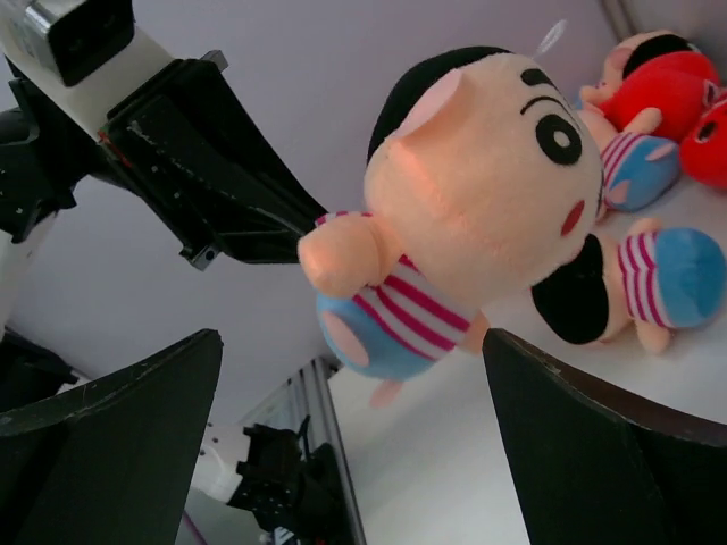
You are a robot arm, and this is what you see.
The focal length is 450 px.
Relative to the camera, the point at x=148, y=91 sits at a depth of 21 centimetres.
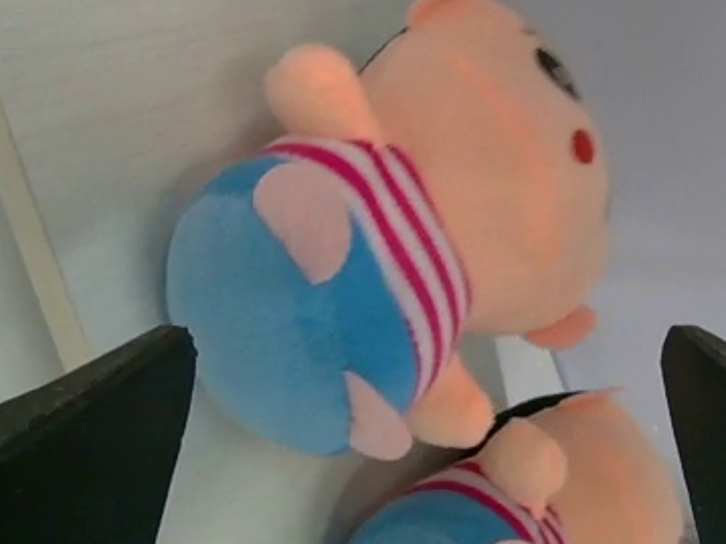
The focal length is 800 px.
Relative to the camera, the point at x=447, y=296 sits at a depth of 23 centimetres.
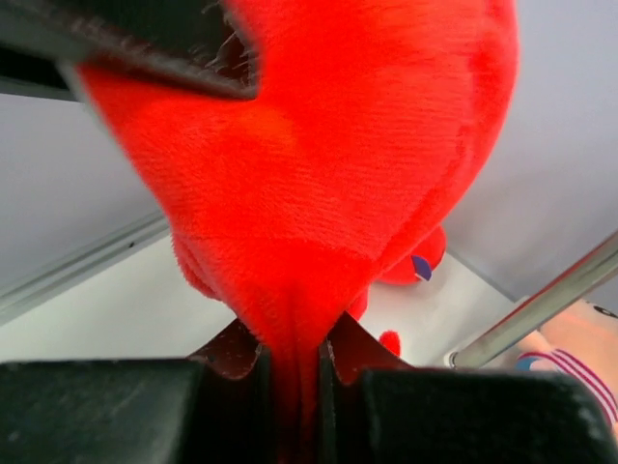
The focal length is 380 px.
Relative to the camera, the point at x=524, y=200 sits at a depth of 54 centimetres.
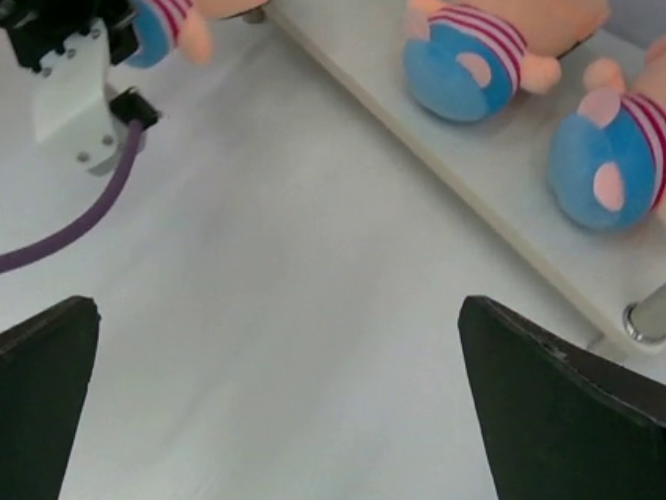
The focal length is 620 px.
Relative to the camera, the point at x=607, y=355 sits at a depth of 47 centimetres.
